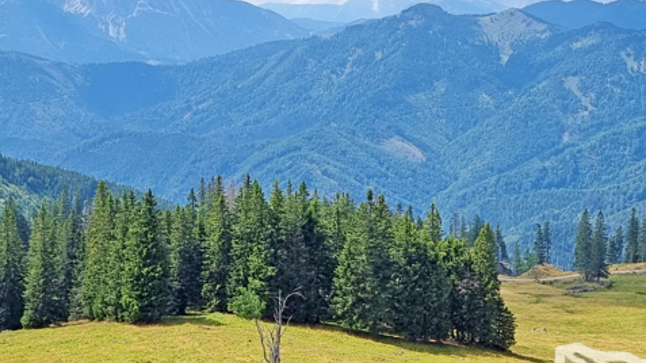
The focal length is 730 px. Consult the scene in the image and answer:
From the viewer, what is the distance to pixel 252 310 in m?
79.9

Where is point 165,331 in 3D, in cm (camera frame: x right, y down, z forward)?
(-1579, 1518, 7728)

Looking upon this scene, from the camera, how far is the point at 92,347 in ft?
235

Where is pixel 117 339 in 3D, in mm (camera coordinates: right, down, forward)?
(-19891, 15351, 74685)

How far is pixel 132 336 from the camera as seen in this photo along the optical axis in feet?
247

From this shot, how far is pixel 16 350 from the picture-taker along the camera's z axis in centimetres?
7474

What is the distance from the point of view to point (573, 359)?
246ft

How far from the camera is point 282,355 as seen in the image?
6640cm

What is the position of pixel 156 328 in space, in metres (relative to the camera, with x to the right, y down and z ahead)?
(-17.24, 15.34, 79.64)

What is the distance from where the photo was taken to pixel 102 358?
65.0 meters

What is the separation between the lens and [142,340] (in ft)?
238

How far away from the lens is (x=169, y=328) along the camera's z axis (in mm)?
79037
